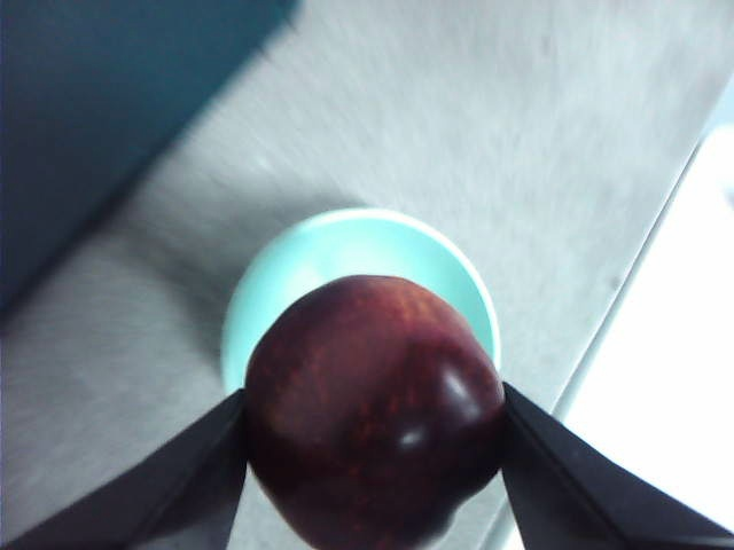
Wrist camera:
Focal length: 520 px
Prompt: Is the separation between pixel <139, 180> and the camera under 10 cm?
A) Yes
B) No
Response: B

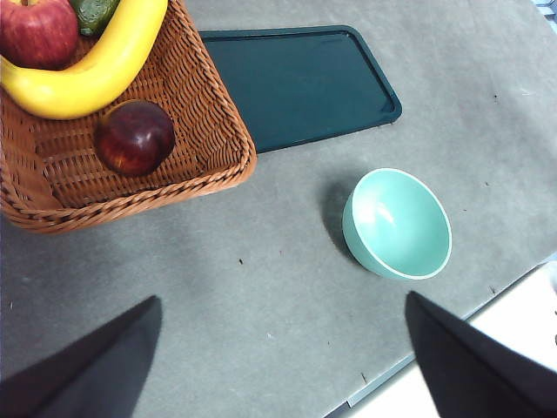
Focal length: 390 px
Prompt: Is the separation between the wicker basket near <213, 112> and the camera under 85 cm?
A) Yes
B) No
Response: A

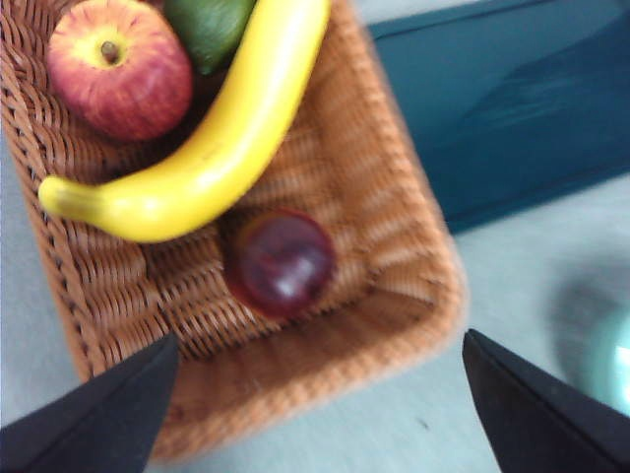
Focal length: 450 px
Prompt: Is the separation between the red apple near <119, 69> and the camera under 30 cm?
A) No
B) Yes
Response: B

